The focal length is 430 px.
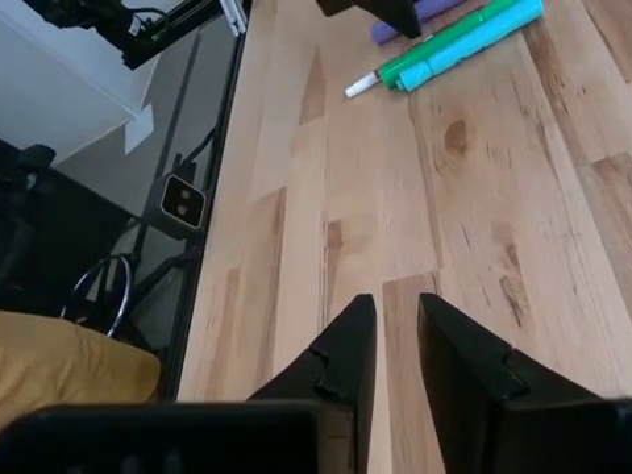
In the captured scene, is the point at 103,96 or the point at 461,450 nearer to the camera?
the point at 461,450

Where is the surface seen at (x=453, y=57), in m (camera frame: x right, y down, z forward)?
(0.110, -0.143, 0.331)

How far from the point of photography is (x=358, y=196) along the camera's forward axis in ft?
1.098

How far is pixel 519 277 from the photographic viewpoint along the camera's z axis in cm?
23.3

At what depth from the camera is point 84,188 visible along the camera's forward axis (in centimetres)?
224.0

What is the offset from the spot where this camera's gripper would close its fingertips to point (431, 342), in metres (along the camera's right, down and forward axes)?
(0.003, 0.004, -0.020)

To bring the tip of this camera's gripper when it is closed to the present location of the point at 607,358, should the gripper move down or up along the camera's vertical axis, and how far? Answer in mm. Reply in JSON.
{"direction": "down", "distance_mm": 40}

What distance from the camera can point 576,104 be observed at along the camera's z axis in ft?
0.855

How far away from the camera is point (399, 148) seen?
1.096 feet

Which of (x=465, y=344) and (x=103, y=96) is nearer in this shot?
(x=465, y=344)

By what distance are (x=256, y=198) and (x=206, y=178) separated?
0.277 feet

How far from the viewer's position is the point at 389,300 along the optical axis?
276 mm

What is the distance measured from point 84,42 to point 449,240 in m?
3.365

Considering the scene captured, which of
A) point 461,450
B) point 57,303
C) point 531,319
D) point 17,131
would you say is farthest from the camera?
point 17,131

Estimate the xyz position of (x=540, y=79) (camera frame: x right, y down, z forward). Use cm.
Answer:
(15.8, -11.1, 28.6)

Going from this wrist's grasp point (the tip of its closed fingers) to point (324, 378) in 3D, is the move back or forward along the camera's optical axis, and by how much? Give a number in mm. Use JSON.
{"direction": "back", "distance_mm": 43}

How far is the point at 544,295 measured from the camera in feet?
0.723

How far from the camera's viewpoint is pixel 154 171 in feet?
8.455

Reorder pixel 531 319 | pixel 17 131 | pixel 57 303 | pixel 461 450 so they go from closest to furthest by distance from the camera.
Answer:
pixel 461 450
pixel 531 319
pixel 57 303
pixel 17 131

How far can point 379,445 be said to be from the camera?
9.33 inches

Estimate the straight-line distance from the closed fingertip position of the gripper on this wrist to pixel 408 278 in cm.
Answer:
17.3

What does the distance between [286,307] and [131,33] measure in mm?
666

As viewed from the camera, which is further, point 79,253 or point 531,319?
point 79,253

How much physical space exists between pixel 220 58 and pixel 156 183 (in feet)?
1.071

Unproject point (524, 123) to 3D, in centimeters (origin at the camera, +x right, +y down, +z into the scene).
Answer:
(14.2, -7.7, 27.7)

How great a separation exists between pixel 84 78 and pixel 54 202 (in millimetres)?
1191

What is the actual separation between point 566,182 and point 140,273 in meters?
2.099
